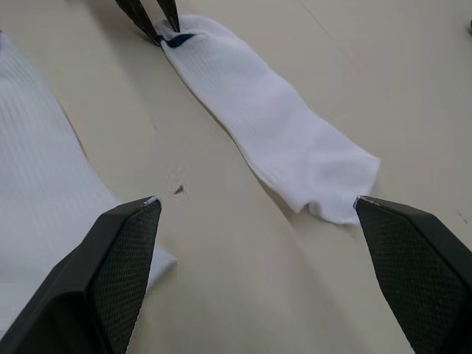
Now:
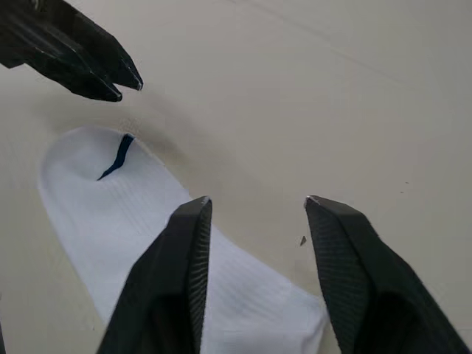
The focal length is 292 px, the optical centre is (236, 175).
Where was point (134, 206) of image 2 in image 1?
[14, 107]
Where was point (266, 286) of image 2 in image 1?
hidden
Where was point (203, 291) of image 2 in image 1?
on the gripper
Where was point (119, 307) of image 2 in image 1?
on the gripper
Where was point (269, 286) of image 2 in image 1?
hidden
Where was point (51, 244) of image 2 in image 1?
out of view
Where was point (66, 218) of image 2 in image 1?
out of view
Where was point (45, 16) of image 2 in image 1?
out of view
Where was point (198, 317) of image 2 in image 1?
on the gripper
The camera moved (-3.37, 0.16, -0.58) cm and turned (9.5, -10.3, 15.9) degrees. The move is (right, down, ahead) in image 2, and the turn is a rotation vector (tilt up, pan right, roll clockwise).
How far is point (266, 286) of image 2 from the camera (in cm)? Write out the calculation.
Same point in image 1: hidden, so can't triangulate
Estimated depth ≈ 16.6 cm
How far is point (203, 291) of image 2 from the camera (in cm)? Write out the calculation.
Same point in image 1: it moves with the camera, so can't triangulate
Estimated depth ≈ 7.6 cm
